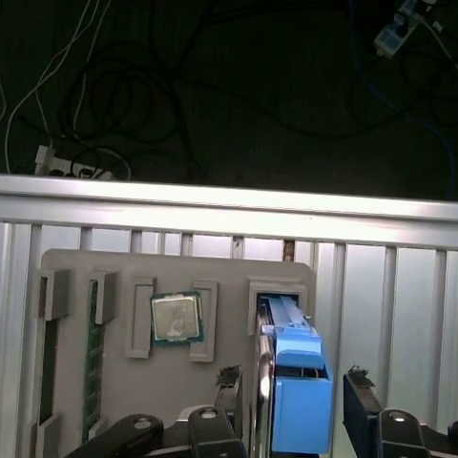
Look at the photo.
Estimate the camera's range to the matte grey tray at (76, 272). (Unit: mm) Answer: 282
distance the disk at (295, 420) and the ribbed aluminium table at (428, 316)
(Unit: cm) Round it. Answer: 20
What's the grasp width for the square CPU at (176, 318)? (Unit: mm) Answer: 36
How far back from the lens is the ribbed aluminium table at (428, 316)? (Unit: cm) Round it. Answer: 29
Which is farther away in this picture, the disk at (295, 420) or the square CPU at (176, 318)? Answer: square CPU
